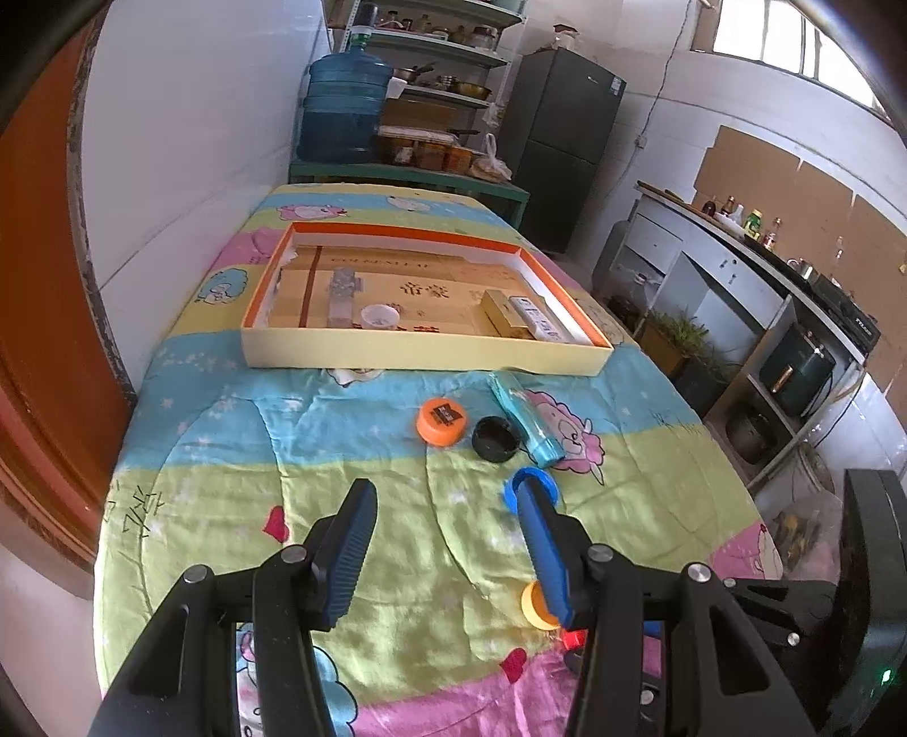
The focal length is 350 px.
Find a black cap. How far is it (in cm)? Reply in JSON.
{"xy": [496, 441], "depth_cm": 21.2}
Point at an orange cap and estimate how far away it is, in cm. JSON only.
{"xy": [442, 418], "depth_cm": 20.9}
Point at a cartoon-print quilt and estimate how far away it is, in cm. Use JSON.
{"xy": [234, 456], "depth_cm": 16.5}
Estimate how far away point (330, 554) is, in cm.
7.5
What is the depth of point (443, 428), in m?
0.204
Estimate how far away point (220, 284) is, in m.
0.279
